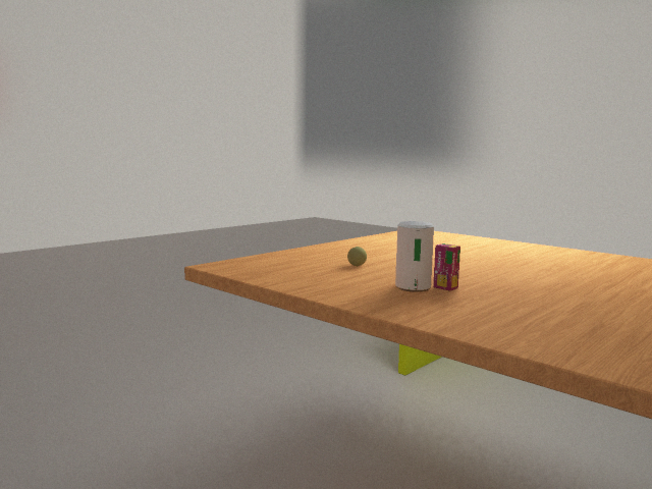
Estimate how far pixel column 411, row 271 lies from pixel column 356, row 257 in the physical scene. approximately 0.219 meters
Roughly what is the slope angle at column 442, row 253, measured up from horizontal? approximately 90°
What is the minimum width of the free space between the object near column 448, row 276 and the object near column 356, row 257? approximately 0.201 meters
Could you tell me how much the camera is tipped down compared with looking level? approximately 10°
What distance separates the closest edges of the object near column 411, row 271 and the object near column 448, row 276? approximately 0.007 meters
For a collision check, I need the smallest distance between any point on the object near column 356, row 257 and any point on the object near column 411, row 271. approximately 0.157 meters
